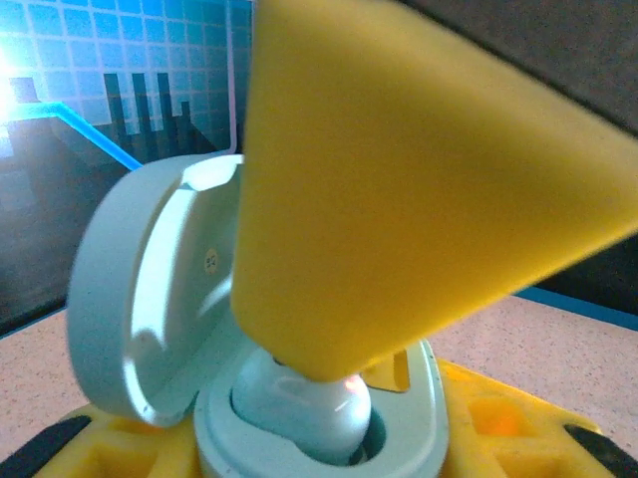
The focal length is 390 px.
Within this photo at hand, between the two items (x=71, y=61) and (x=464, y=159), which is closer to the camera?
(x=464, y=159)

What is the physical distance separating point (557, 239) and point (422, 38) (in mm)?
16

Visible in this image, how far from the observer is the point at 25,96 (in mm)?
452

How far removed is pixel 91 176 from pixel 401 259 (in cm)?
61.1

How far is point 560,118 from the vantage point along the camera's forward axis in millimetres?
24

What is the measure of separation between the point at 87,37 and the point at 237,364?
0.586 metres

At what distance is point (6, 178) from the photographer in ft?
1.494

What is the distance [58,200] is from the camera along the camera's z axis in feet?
1.678

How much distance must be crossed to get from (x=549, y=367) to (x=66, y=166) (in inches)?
26.08

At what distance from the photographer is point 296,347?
0.138ft

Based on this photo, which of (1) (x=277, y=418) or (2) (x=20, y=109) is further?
(2) (x=20, y=109)

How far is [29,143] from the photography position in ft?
1.531

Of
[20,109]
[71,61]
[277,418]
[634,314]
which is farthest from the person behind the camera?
[634,314]

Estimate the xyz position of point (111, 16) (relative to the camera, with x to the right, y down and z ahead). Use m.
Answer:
(-0.276, -0.296, 0.510)

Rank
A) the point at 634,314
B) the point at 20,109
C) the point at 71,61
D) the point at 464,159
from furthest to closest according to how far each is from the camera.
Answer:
1. the point at 634,314
2. the point at 71,61
3. the point at 20,109
4. the point at 464,159

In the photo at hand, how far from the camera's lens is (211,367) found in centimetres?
6.6

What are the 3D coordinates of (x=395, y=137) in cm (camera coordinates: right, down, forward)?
(0.5, -0.7, 2.7)

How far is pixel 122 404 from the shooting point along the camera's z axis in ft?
0.157

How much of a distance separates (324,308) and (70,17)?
0.598 metres

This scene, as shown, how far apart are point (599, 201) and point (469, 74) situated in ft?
0.038

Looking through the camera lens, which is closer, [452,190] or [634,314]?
[452,190]

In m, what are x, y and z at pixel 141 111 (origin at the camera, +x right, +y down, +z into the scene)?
(-0.268, -0.192, 0.581)

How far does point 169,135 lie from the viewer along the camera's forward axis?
63.7cm
